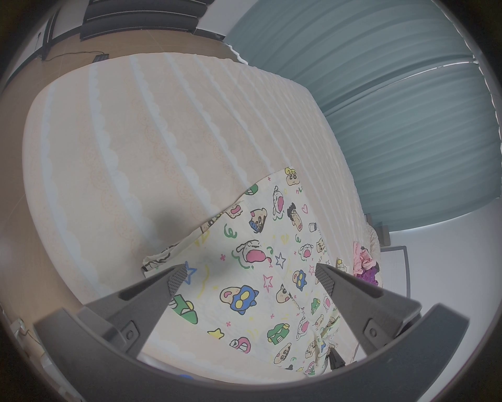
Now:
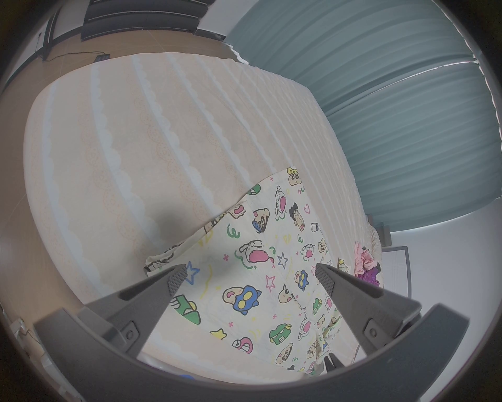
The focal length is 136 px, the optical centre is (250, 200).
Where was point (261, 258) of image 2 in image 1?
[259, 258]
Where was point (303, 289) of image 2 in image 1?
[301, 289]
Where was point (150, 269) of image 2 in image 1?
[147, 269]
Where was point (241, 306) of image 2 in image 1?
[238, 306]
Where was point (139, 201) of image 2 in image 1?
[137, 202]
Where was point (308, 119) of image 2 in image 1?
[306, 119]
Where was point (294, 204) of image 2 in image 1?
[292, 204]
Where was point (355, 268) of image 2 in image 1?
[354, 268]
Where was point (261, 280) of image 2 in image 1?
[258, 279]
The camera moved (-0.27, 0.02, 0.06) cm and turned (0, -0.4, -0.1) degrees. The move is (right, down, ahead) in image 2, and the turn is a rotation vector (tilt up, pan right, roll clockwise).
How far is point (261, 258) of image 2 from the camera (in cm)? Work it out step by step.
In image 1: (259, 258)
Lens distortion: small
Corrected for the turn = (259, 258) rotated by (0, 0.4, 0.1) degrees = (260, 258)
Shift in x = 260 - 261 = -1 px, too small to triangulate
Depth: about 18.2 cm
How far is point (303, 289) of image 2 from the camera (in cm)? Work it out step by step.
In image 1: (301, 289)
Lens distortion: too large to triangulate
Depth: about 25.0 cm
